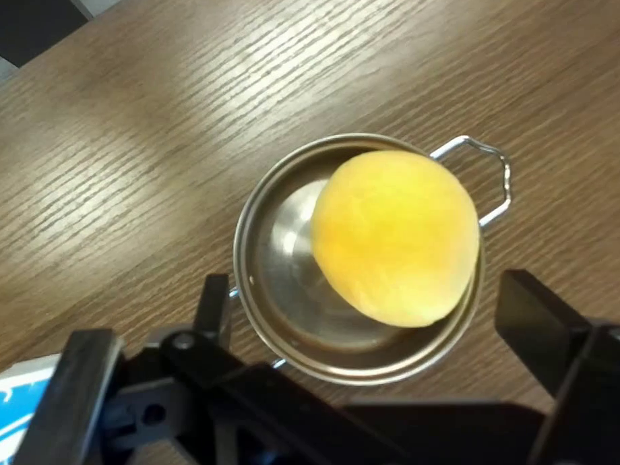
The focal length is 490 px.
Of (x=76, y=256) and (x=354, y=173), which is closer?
(x=354, y=173)

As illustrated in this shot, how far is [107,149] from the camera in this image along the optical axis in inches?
8.98

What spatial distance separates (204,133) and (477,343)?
158 mm

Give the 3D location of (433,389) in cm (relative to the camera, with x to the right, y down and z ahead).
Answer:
(5.6, 7.1, 22.6)

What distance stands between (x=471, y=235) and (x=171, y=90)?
148 mm

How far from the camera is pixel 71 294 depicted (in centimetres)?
22.5

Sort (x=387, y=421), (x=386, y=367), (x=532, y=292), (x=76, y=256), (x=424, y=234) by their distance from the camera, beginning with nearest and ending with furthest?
(x=387, y=421)
(x=532, y=292)
(x=424, y=234)
(x=386, y=367)
(x=76, y=256)

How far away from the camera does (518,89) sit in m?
0.233

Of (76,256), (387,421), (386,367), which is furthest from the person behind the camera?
(76,256)

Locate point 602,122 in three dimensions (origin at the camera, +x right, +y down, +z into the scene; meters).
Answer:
(0.132, -0.050, 0.233)

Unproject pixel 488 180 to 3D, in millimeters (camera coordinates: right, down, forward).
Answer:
(81, -23, 231)

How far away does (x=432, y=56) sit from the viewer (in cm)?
23.2

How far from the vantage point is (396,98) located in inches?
9.13

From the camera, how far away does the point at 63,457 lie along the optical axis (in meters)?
0.079

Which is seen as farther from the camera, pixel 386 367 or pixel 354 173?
pixel 386 367

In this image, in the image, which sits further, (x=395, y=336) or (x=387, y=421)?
(x=395, y=336)

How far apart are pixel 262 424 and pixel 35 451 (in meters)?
0.039

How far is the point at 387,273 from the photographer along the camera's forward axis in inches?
6.68

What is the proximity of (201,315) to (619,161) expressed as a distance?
204mm

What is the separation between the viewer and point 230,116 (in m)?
0.230

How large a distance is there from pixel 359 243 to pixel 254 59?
0.111 metres

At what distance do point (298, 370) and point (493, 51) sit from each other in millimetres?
171

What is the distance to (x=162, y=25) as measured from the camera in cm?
23.0
